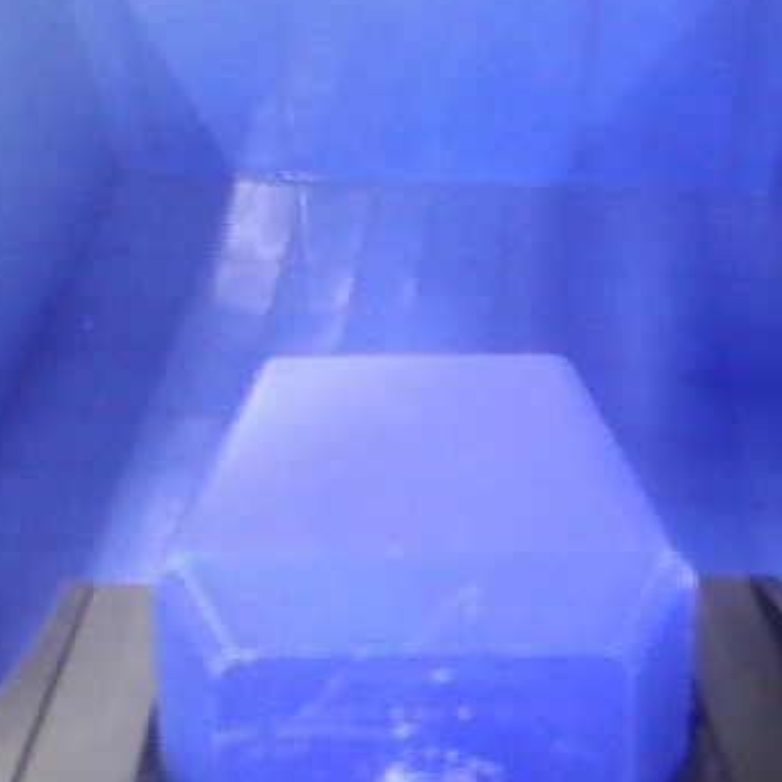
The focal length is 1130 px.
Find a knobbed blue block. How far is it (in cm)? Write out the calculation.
Pixel: (425, 598)
Opposite edges: (160, 645), (687, 645)
Size in pixels = 687 − 160 = 527 px
True size ≈ 3.9 cm
Depth = focal length × true size ÷ size in pixels = 1130 × 3.9 ÷ 527 = 8.4 cm
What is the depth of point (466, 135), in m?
0.519
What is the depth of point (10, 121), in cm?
43.0
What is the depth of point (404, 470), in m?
0.099
